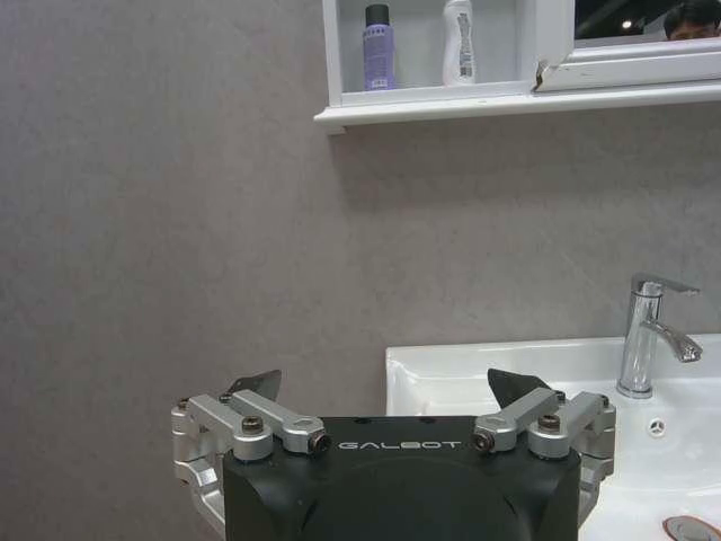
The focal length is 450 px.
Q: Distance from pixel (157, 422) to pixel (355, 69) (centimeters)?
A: roughly 72.8 cm
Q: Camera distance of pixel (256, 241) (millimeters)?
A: roughly 761 mm
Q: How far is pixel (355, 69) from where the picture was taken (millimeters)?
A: roughly 690 mm
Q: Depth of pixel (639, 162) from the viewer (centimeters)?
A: roughly 70.3 cm
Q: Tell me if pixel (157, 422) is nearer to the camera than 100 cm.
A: yes
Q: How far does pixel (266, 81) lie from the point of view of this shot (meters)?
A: roughly 0.708 m
